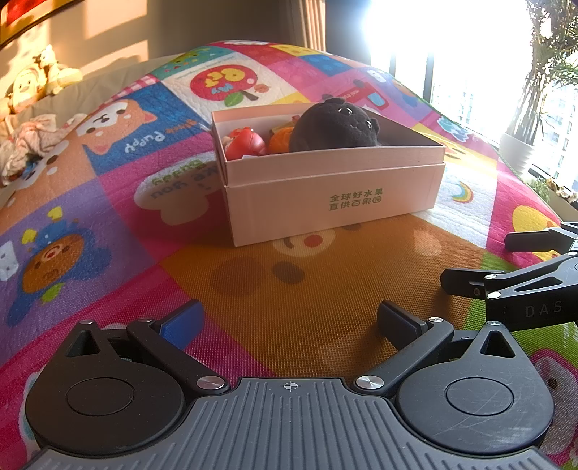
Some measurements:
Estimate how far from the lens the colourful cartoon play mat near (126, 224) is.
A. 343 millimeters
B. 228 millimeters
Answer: B.
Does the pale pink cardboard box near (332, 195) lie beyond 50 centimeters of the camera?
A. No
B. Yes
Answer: A.
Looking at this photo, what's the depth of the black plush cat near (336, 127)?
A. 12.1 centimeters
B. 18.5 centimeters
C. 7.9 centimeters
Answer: B.
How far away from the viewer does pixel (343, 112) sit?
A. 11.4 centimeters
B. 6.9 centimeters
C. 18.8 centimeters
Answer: C.
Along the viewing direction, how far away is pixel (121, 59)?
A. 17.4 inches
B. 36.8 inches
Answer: B.
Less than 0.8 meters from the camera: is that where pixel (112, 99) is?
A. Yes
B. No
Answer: A.
